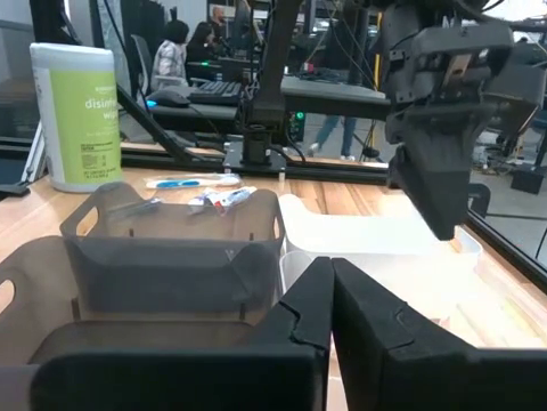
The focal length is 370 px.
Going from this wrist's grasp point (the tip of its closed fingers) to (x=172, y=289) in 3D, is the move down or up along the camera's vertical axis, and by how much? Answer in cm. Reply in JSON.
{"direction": "down", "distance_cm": 5.9}

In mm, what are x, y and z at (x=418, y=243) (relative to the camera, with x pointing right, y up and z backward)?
(184, -48, -447)

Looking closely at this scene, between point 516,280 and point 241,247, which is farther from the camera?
point 516,280

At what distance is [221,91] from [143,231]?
2.670ft

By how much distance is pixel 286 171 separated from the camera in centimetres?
75.9

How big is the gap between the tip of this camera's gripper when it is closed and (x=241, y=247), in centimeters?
23.0

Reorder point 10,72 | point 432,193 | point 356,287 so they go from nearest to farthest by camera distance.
point 356,287 < point 432,193 < point 10,72

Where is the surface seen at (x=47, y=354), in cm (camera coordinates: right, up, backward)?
(-18.2, -12.0, -31.0)

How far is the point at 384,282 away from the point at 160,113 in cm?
81.3

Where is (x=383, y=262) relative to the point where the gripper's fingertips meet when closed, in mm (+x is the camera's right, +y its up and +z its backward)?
(83, -34, -226)

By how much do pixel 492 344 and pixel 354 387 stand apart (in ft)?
1.171

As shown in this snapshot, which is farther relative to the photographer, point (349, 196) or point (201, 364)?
point (349, 196)

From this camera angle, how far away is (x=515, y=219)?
2833mm

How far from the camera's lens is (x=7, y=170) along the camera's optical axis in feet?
2.363

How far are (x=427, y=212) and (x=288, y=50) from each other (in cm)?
46.8

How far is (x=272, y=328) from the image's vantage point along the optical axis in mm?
63

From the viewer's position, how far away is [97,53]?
1.802 ft

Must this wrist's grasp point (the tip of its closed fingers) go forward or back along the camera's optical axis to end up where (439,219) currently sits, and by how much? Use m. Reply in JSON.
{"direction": "forward", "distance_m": 0.137}

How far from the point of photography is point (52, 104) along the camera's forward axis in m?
0.541

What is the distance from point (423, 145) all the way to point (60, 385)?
25.1cm

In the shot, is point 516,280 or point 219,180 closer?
point 516,280

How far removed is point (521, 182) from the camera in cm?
349.2

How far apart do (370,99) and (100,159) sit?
0.836 meters

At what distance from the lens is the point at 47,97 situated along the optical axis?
21.21 inches

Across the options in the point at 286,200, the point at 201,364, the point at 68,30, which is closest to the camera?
the point at 201,364

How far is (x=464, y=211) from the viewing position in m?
0.243

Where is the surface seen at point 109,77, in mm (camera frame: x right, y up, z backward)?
(-246, 194, -573)
